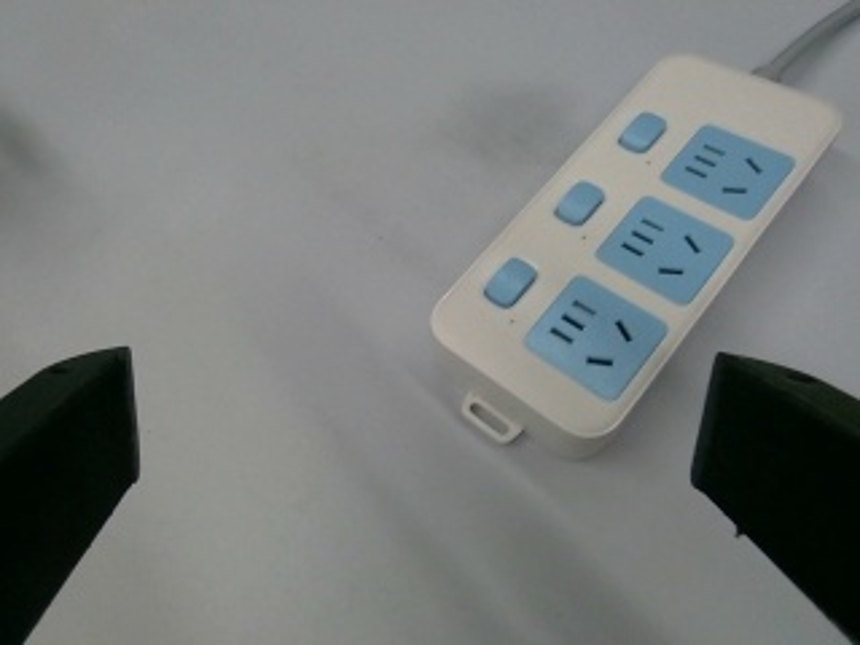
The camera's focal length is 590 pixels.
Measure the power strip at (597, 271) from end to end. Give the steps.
Real size ≈ 17.3 cm
Edge pixels: (480, 429), (745, 73)
Apparent size = √((745 − 480)² + (429 − 73)²) = 444 px
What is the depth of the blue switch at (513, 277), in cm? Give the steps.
Real size ≈ 1.8 cm
Edge pixels: (491, 300), (527, 264)
Apparent size = √((527 − 491)² + (300 − 264)²) = 51 px
Depth = focal length × real size / apparent size = 590 × 1.8 / 51 = 20.8 cm
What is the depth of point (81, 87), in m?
0.346
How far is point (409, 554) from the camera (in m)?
0.195
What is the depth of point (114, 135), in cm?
32.0
